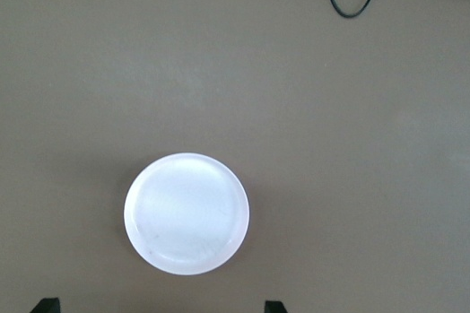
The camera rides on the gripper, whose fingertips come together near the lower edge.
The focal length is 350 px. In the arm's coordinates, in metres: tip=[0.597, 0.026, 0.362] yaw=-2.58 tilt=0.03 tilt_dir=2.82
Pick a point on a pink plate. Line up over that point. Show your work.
Pink plate: pixel (187, 213)
Going straight down, the gripper lands at: (174, 189)
Error right in the picture ≈ 0.018 m
Error up in the picture ≈ -0.037 m
Picture right, in the arm's axes = (cos(yaw), sin(yaw)) = (cos(-2.58), sin(-2.58)) = (-0.846, -0.533)
Picture up, in the arm's axes = (-sin(yaw), cos(yaw)) = (0.533, -0.846)
Move = error right · picture right + error up · picture up = 0.018 · (-0.846, -0.533) + (-0.037) · (0.533, -0.846) = (-0.035, 0.022) m
New position = tip + move = (0.597, 0.026) + (-0.035, 0.022) = (0.562, 0.048) m
Distance to move = √((-0.035)² + 0.022²) = 0.041 m
Lined up before the move (within 0.02 m)? 0.041 ≥ 0.02, so no
